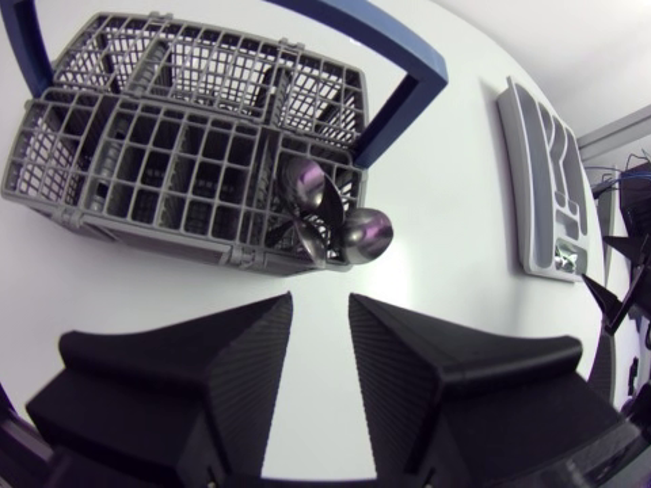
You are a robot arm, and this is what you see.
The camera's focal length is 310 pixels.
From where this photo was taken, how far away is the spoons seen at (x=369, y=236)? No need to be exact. That's 15 centimeters.
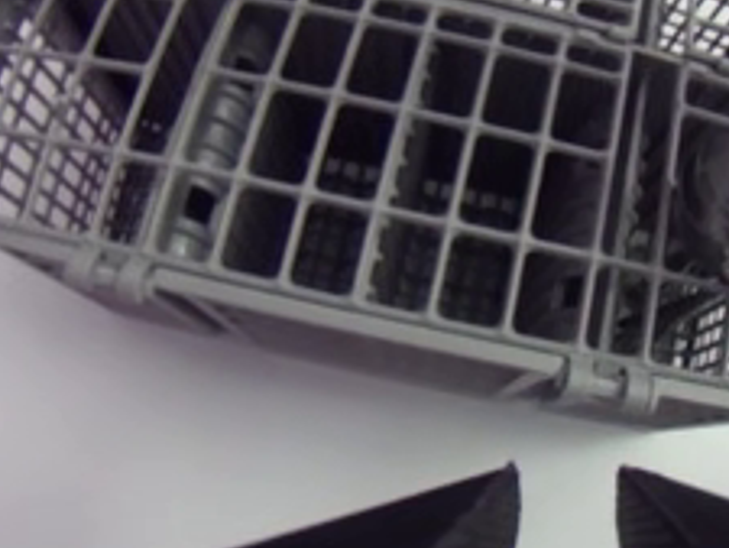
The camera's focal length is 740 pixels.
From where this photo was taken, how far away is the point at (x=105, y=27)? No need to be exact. That's 16 centimeters.
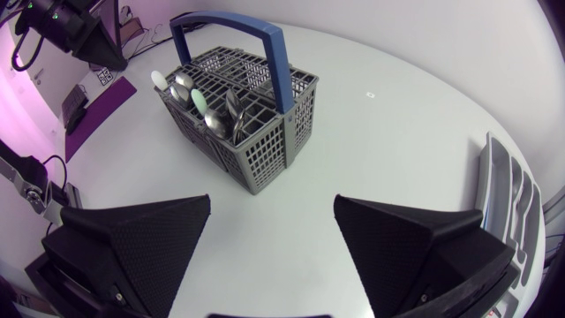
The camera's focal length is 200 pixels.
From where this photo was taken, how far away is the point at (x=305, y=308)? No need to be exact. That's 19 centimeters.
